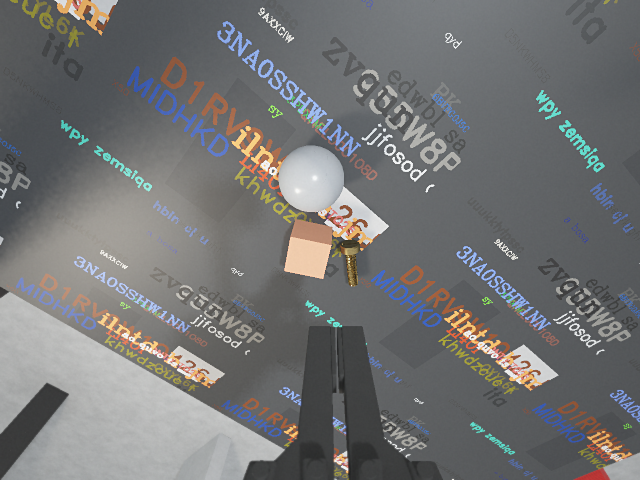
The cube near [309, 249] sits 24.9 cm from the camera.
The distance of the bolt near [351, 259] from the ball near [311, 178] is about 8.4 cm.
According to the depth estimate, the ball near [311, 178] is 21.1 cm from the camera.
